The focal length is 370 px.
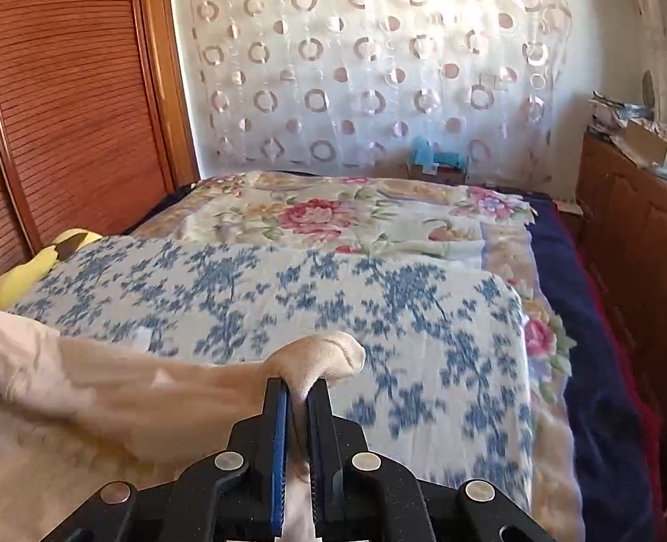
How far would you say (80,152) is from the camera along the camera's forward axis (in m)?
0.935

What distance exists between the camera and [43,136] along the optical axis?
0.781 meters

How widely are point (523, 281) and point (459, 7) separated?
1566 mm

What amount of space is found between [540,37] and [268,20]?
59.83 inches

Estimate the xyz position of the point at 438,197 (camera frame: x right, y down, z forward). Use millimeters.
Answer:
(397, -278, 1337)

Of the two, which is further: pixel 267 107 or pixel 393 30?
pixel 267 107

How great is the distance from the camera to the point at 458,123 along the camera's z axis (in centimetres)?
187.4

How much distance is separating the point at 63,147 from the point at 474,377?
1198 mm

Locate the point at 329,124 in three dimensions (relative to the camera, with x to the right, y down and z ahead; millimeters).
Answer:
(-6, -862, 2061)

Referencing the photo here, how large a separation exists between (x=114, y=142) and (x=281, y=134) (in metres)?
1.225

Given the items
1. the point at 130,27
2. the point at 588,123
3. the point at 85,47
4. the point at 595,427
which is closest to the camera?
the point at 595,427

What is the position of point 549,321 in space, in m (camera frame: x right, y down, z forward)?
(0.513, 0.106, 0.760)

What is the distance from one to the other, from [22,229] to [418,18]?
2.012 metres

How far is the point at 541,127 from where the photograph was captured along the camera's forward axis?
172.8cm

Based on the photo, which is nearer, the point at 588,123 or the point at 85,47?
the point at 85,47

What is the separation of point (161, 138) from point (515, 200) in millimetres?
1431

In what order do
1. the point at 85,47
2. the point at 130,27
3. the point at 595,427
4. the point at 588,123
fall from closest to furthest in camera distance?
the point at 595,427, the point at 85,47, the point at 130,27, the point at 588,123

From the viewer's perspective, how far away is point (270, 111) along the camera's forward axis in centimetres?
208.5

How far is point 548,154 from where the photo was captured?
1794mm

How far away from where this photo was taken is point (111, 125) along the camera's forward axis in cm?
104.9

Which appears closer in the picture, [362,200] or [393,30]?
[362,200]

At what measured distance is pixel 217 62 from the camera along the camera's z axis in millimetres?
1971

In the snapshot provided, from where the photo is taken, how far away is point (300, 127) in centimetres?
210.4
